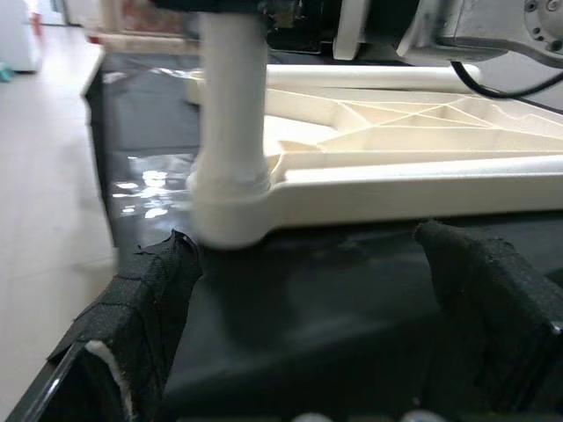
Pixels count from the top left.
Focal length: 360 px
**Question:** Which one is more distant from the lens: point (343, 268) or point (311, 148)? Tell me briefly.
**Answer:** Of point (343, 268) and point (311, 148), the one sitting further away is point (311, 148).

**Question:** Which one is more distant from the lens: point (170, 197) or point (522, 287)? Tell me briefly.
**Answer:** Of point (170, 197) and point (522, 287), the one sitting further away is point (170, 197).

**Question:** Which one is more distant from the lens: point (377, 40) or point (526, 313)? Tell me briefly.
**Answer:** Of point (377, 40) and point (526, 313), the one sitting further away is point (377, 40).

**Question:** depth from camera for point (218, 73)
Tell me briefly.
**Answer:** From the viewpoint of this photo, point (218, 73) is 17.1 cm away.

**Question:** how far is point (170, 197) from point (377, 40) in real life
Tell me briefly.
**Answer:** The distance separating point (377, 40) and point (170, 197) is roughly 17.2 cm.

